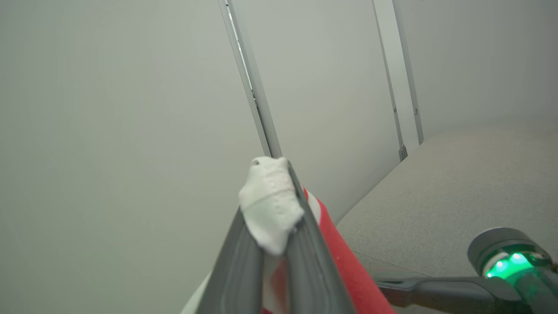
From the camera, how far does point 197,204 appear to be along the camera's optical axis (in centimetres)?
59.3

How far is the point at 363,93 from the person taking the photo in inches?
46.74

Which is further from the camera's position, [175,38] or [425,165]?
[425,165]

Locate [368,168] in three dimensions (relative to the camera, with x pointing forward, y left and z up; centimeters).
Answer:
(121.2, -50.9, -10.2)

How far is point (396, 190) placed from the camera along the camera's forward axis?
0.638 m

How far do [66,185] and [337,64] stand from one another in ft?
3.497

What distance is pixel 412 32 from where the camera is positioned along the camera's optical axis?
1110 millimetres

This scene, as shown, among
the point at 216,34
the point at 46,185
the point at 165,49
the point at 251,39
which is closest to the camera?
the point at 46,185

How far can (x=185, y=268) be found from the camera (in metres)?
0.566

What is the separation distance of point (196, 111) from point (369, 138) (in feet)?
3.213

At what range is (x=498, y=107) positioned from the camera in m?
0.946

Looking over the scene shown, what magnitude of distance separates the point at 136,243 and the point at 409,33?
1.488 m

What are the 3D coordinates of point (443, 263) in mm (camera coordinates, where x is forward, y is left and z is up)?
(376, -299, -207)

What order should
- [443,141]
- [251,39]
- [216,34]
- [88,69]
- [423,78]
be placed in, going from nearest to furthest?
[88,69]
[216,34]
[251,39]
[443,141]
[423,78]

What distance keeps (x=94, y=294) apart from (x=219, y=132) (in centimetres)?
47.8

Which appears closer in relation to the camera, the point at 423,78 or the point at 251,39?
the point at 251,39

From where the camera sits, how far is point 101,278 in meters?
0.447

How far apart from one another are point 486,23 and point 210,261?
1433 millimetres

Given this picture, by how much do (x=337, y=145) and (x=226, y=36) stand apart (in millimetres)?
665

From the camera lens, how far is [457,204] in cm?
48.7

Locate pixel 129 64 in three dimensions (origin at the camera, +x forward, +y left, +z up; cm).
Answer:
(49.4, 35.9, 20.6)

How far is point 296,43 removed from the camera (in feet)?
2.790

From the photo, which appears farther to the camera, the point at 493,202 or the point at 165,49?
the point at 165,49
